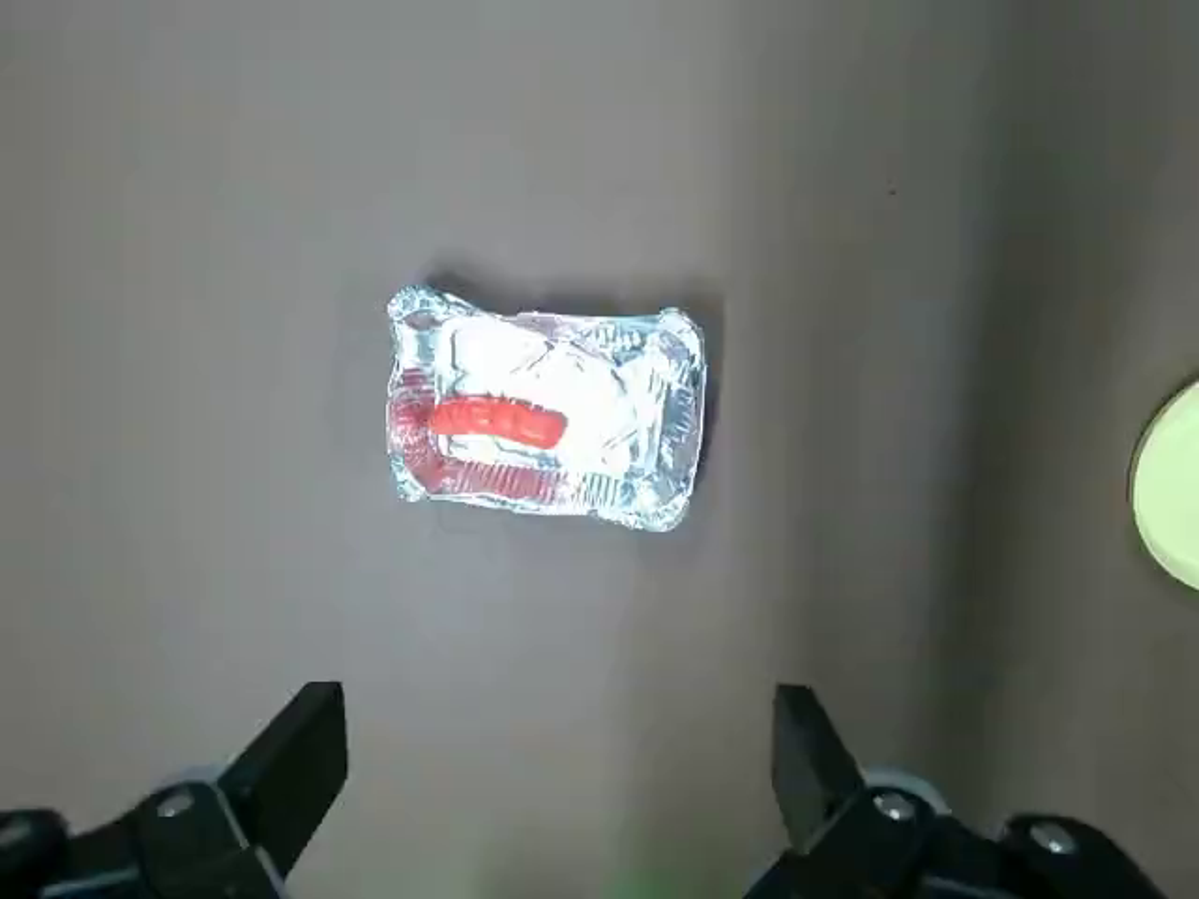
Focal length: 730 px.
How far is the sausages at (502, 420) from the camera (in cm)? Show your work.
Actual span ≈ 10.0 cm
Opposite edges: (432, 410), (564, 429)
Span in the image = √((564 − 432)² + (429 − 410)²) = 133 px
Depth = focal length × actual span ÷ span in the image = 730 × 10.0 ÷ 133 = 54.9 cm
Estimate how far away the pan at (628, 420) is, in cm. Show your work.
Actual span ≈ 22.7 cm
Opposite edges: (388, 396), (704, 423)
Span in the image = √((704 − 388)² + (423 − 396)²) = 317 px
Depth = focal length × actual span ÷ span in the image = 730 × 22.7 ÷ 317 = 52.3 cm
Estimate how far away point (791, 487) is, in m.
0.565
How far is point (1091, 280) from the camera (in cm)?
52.3
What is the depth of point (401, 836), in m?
0.647
